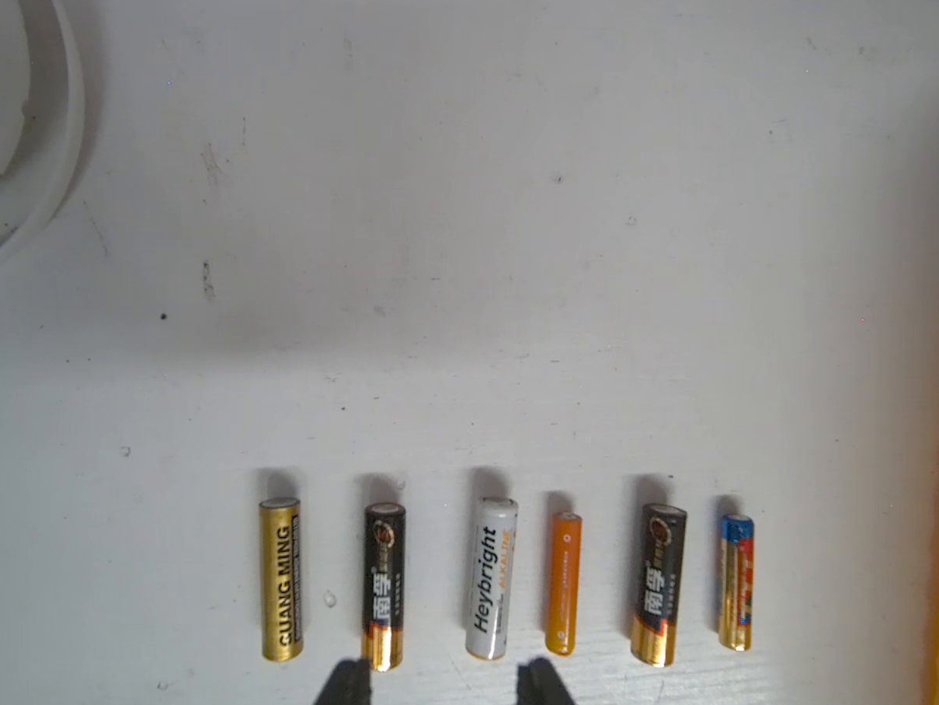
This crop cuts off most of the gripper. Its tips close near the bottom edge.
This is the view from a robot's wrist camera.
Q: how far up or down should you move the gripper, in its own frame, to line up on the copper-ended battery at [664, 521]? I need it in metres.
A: 0.028 down
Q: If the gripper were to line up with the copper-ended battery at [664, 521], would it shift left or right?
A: right
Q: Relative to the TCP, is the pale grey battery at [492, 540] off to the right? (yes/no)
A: yes
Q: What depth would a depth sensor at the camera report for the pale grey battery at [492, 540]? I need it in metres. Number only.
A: 0.171
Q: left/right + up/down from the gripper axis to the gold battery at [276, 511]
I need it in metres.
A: 0.056 to the left / 0.023 down
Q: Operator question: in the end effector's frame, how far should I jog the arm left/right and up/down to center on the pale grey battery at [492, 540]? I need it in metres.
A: 0.014 to the right / 0.031 down
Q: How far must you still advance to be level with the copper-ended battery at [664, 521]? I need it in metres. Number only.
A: 0.073
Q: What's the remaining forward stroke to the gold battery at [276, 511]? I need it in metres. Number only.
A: 0.072
